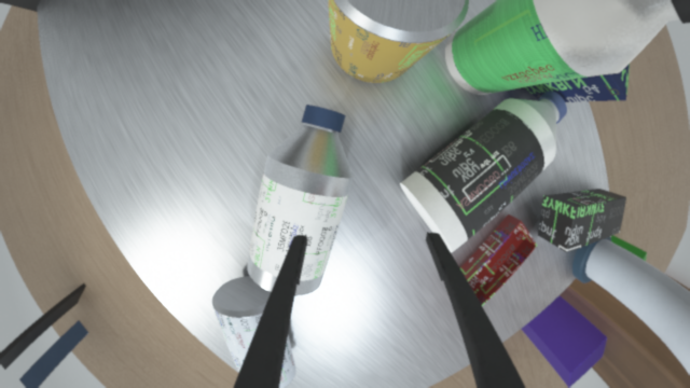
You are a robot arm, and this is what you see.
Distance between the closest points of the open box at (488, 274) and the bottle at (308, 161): 137 millimeters
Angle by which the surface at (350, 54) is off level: 90 degrees
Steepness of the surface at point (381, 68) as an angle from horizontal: 90 degrees
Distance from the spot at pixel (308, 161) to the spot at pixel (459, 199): 103 millimeters
